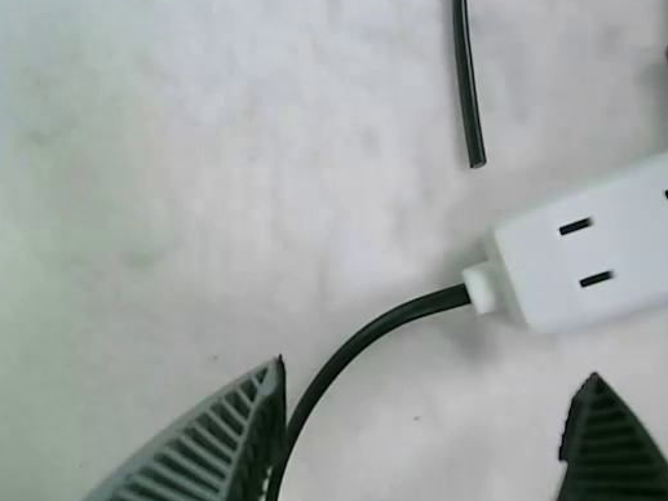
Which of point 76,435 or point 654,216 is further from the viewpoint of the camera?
point 76,435

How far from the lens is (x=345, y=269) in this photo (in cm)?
15.4

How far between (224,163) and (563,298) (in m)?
0.094

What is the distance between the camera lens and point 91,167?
0.170 metres

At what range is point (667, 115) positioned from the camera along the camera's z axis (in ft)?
0.465

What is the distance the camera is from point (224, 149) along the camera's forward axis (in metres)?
0.162

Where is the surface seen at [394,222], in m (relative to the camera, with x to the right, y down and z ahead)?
(0.016, -0.007, 0.152)

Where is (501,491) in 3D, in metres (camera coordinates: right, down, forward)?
(0.041, 0.059, 0.142)

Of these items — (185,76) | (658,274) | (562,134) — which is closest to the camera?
(658,274)

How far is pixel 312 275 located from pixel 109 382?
0.067 m

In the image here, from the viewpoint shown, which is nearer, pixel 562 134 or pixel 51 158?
pixel 562 134

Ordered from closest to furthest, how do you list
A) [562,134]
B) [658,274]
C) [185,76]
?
[658,274] < [562,134] < [185,76]

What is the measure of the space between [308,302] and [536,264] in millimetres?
59

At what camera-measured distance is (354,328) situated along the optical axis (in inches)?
5.98

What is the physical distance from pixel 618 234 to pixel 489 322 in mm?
37

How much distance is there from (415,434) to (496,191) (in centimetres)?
6.5

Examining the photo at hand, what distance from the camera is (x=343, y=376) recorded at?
0.151 metres

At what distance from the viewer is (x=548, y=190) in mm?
146

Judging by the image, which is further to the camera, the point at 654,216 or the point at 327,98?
the point at 327,98

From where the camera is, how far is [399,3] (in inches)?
6.14

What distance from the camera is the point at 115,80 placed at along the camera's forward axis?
17.0 centimetres

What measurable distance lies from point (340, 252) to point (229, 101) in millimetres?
53

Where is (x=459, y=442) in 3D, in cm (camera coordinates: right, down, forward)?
(3.1, 4.8, 14.5)
